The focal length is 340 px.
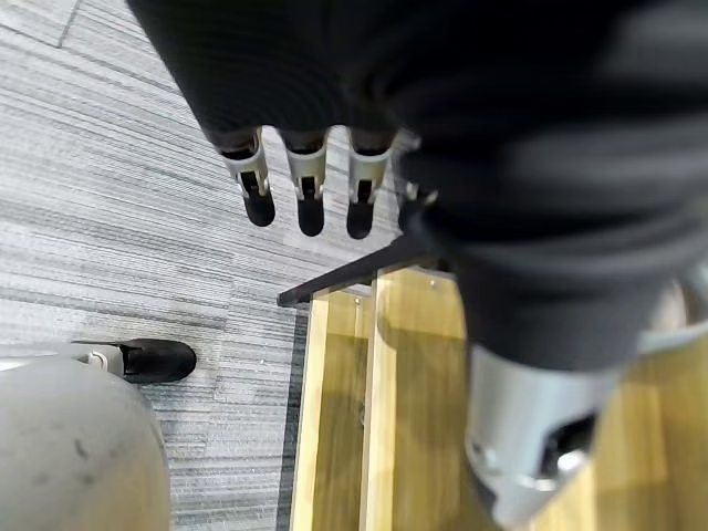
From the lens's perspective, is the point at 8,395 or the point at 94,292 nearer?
the point at 8,395

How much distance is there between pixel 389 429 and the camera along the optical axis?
1.281 feet

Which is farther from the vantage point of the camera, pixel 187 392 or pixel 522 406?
pixel 187 392

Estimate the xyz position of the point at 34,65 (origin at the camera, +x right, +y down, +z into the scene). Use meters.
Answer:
(-0.494, -0.337, 0.512)

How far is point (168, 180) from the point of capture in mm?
584

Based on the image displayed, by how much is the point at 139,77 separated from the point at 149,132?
9.9cm

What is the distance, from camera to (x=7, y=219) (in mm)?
474

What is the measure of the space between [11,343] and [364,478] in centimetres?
50.0

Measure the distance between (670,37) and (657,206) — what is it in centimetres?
1.9

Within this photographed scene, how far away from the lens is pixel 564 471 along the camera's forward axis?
0.065m

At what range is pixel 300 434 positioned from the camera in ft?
1.771

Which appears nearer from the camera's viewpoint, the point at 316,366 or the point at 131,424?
the point at 131,424

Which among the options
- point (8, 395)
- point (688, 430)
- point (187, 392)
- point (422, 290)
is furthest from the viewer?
point (187, 392)

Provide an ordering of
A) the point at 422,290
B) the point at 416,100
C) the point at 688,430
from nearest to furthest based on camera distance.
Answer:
1. the point at 416,100
2. the point at 688,430
3. the point at 422,290

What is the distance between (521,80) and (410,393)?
40.6 cm

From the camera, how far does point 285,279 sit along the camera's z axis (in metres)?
0.662

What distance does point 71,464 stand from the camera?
3.66 inches

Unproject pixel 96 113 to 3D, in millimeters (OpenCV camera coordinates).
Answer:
(-418, -276, 546)

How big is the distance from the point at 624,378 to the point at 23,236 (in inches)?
30.46

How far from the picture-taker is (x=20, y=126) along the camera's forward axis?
1.622 feet

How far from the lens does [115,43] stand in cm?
57.4

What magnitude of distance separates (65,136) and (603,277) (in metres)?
0.713

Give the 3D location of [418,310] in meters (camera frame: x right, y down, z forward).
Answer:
(0.077, 0.031, 0.441)
